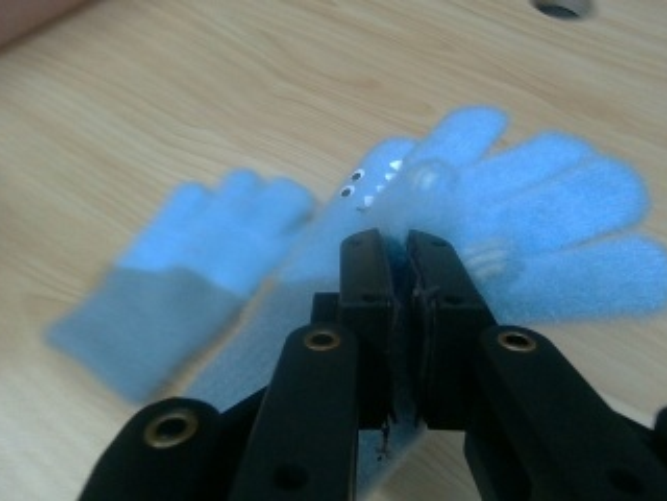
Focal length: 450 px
(1) Which object lies further away from the lens, the surface at (649, 218) or the surface at (384, 57)?
Solution: surface at (384, 57)
(2) Which object lies further away from the lens, the surface at (455, 451) or the surface at (169, 259)?
Solution: surface at (169, 259)
(3) Which object lies further away from the lens, the surface at (359, 136) or the surface at (32, 351)?
Solution: surface at (359, 136)
(4) What's the depth to the surface at (7, 26) in cm? Just the number.
Solution: 30.7
(5) How far off is the surface at (649, 218) from the surface at (7, 26) in cm? Just the number.
Solution: 41.5
(6) How much is the distance from the surface at (169, 259) to the surface at (32, 351) in cm? Just the number.
Solution: 7.2
